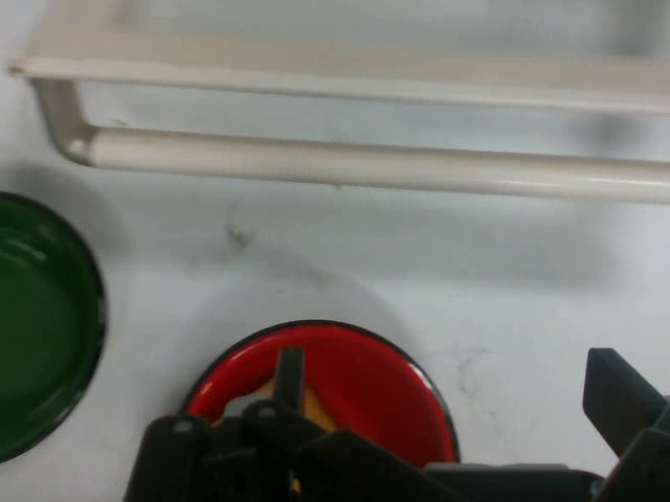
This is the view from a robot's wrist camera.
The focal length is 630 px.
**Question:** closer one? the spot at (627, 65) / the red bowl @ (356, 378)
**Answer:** spot at (627, 65)

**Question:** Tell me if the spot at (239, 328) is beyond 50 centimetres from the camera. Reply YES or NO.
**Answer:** NO

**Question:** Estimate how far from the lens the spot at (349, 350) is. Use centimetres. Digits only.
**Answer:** 37.9

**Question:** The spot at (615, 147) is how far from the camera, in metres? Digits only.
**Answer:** 0.439

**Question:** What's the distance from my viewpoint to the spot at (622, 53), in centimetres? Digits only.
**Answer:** 45.1

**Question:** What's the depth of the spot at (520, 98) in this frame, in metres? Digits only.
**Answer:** 0.269

